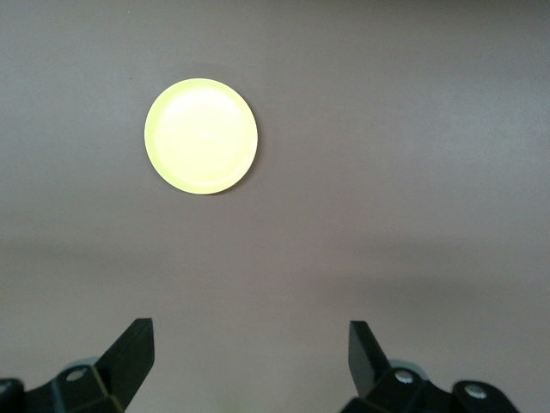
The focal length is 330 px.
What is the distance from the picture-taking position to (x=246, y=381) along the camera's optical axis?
0.622m

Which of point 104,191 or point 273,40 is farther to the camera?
point 104,191

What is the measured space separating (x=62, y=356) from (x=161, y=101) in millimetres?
511

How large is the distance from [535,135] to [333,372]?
0.538 m

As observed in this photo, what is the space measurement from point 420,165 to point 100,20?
0.573 meters

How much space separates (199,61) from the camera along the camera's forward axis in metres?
0.535

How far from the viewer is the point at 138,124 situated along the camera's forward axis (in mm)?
553

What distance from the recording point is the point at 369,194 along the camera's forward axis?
56.4cm

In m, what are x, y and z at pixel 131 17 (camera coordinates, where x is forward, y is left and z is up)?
(0.527, 0.234, 0.304)

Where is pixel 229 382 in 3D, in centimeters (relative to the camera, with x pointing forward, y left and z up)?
(62.3, 9.1, -32.9)

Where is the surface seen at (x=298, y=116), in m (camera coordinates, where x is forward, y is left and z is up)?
(0.547, -0.035, 0.150)

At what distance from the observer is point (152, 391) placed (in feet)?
2.064

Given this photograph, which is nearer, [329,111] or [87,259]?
[329,111]

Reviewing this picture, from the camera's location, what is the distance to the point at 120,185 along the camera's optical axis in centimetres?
56.9

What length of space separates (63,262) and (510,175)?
2.600 feet

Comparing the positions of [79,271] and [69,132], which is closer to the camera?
[69,132]

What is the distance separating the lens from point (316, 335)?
23.82 inches

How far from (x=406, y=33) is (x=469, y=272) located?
416mm

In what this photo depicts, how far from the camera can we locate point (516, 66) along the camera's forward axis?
52.7cm

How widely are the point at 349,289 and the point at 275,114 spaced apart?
12.92 inches

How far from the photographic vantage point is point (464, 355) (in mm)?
605
